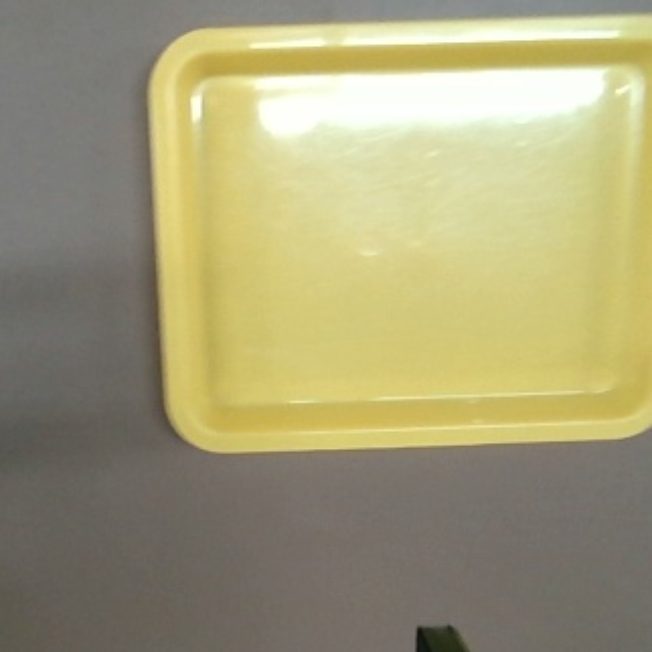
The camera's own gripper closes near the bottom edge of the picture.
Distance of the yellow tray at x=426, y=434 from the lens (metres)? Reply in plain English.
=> The yellow tray at x=426, y=434 has a depth from the camera of 0.513 metres.
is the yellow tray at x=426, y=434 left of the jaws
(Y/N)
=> N.
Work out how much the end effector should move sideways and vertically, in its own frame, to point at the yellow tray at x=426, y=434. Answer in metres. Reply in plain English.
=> To center the yellow tray at x=426, y=434 on the tool axis, the gripper moves 0.138 metres right and 0.032 metres down.
